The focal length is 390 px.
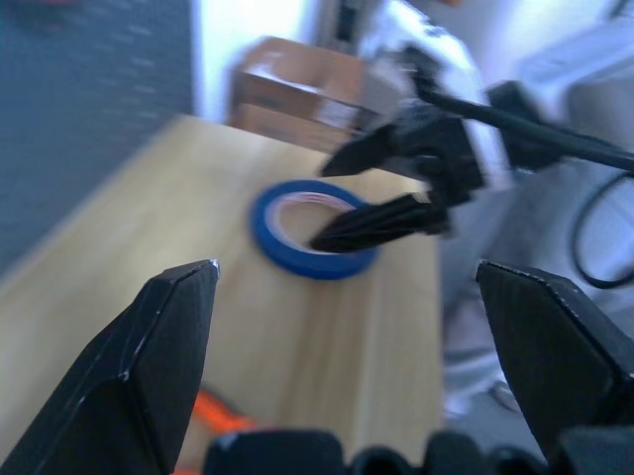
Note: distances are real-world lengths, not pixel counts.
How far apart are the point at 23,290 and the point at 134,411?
240 millimetres

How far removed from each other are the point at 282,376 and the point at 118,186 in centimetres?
21.3

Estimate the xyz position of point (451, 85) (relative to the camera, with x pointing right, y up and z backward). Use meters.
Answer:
(0.064, 0.073, -0.185)

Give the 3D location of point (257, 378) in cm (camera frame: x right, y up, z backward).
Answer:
(-3.5, -8.2, -22.9)

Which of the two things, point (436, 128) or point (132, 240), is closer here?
point (436, 128)

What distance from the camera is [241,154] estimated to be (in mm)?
387

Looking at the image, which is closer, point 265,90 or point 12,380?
point 12,380

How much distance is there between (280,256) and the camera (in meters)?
0.29

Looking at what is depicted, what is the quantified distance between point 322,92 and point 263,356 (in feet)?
2.63

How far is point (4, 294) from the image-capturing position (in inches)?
9.40

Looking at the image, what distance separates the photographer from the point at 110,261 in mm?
270

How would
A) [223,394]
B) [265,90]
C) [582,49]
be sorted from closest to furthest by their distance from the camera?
[582,49], [223,394], [265,90]

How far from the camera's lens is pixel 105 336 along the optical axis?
0.210ft

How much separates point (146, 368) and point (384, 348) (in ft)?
0.72

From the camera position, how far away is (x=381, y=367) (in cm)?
25.2

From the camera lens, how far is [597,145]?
167mm

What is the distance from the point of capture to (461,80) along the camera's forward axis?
0.18 metres

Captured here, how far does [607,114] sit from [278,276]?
21.2 centimetres

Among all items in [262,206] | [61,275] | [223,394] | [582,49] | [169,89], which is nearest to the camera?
[582,49]

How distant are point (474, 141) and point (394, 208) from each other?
0.206 ft

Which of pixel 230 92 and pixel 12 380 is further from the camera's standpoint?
pixel 230 92

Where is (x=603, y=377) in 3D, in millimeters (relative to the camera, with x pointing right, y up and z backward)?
(45, -22, -61)

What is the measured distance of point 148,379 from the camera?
0.206 feet
